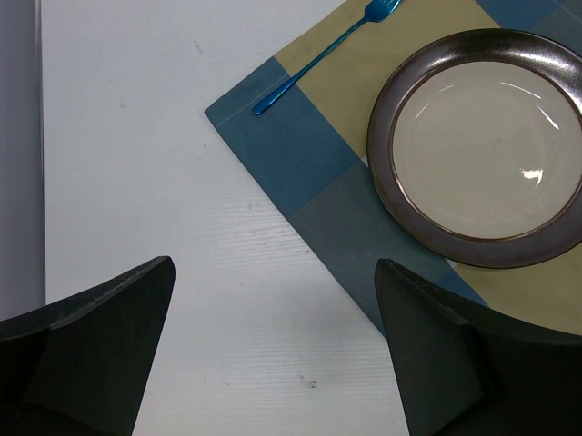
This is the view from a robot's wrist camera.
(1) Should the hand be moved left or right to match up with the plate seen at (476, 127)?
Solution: Right, as far as I can tell.
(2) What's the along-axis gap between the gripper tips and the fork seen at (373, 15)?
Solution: Roughly 32.3 cm ahead of the tips.
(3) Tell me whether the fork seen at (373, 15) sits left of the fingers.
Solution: No.
